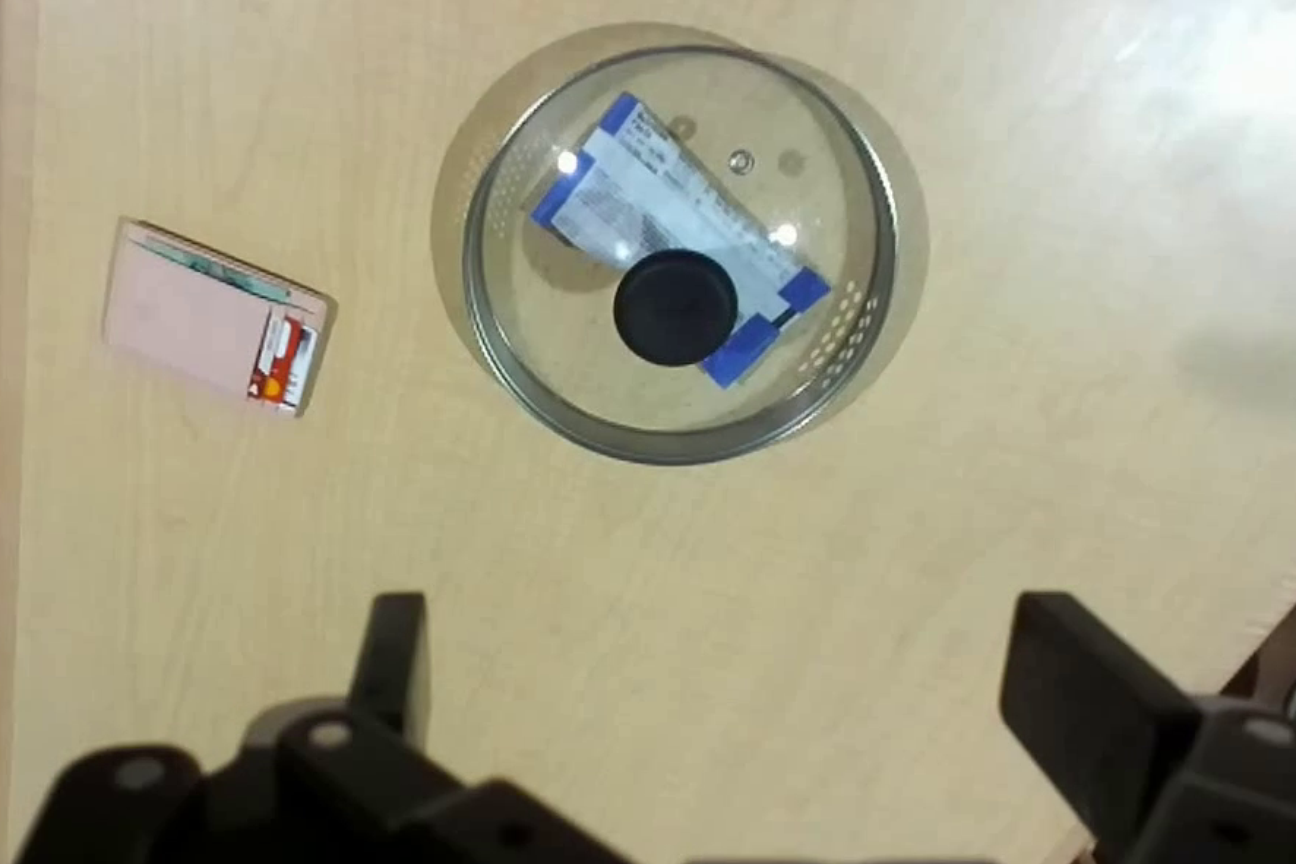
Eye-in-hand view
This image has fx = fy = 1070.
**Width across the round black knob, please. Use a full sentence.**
The round black knob is approximately 5.3cm in width.

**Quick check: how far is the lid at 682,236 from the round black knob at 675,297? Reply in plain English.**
Straight-line distance, the lid at 682,236 to the round black knob at 675,297: 6.2cm.

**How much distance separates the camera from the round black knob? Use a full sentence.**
The z-distance from the camera to the round black knob is 46.7cm.

